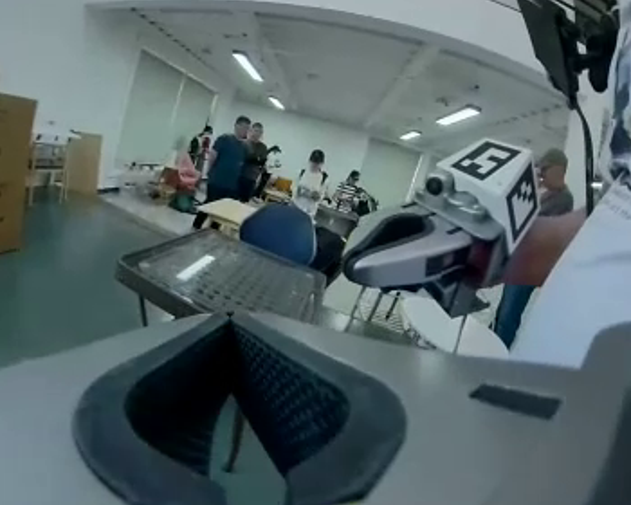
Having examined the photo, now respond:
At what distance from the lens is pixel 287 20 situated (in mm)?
2485

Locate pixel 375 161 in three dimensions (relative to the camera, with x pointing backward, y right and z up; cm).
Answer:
(-604.2, 140.2, 194.7)

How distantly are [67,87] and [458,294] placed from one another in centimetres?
414.3

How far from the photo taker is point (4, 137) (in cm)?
83.2

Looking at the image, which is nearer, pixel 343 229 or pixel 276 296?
pixel 276 296

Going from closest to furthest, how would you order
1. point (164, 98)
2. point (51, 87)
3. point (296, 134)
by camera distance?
point (51, 87)
point (164, 98)
point (296, 134)

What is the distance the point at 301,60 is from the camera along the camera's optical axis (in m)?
3.60

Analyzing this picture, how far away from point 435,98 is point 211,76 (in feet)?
14.88

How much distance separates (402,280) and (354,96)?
17.770 feet

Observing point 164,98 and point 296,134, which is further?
point 296,134

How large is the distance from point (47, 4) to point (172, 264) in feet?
11.50

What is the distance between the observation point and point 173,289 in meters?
0.76

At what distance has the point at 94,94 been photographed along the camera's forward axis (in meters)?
2.50

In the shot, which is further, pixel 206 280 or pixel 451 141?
pixel 451 141

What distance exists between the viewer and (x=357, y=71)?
3.62m

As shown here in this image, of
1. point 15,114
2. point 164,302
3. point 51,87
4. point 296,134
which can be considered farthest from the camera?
point 296,134

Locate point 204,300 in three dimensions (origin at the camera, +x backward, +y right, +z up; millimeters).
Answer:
(-784, -319, -154)

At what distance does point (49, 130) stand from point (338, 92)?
483.0 centimetres

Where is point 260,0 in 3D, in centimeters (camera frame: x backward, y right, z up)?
(-176.7, -33.0, 220.8)

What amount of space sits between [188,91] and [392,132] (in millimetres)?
4502

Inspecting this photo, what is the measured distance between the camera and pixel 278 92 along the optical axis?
16.432 ft

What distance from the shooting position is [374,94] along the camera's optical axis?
443.5 cm

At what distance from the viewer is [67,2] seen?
1.38m
